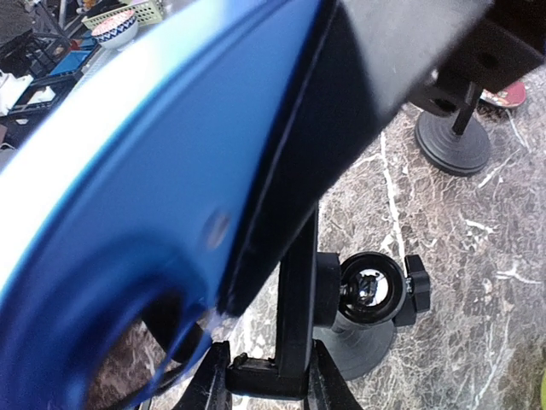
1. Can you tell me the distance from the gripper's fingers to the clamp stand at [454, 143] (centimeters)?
roughly 34.7 cm
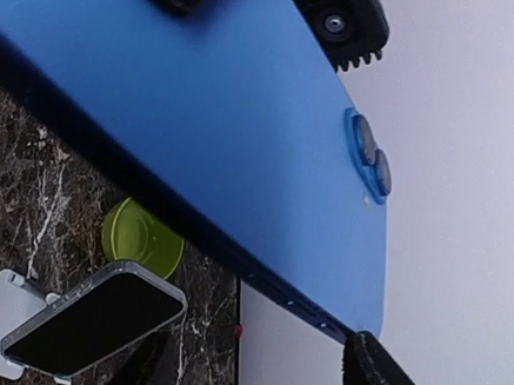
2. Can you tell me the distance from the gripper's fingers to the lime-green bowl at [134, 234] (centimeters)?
roughly 42.5 cm
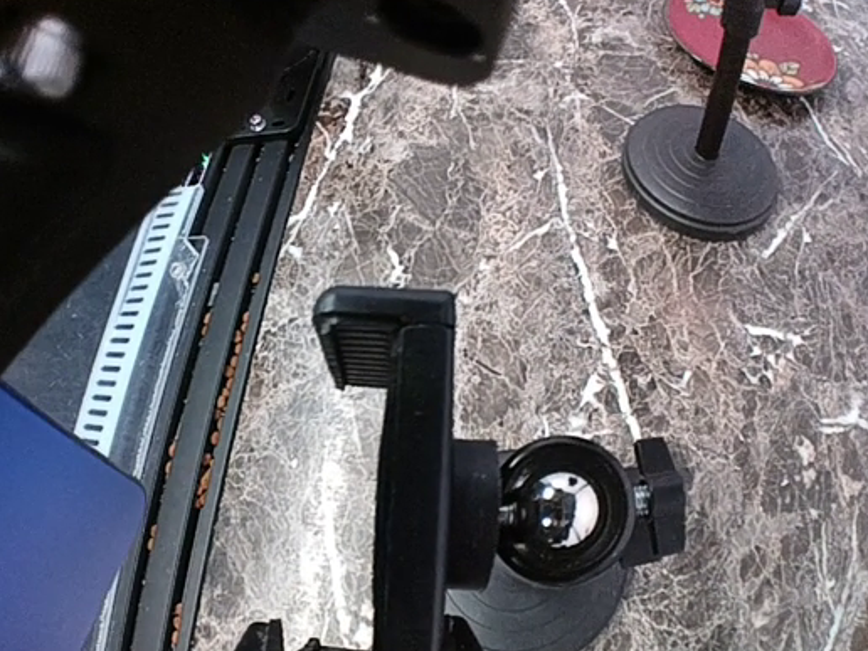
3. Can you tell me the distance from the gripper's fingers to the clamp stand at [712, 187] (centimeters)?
roughly 34.4 cm
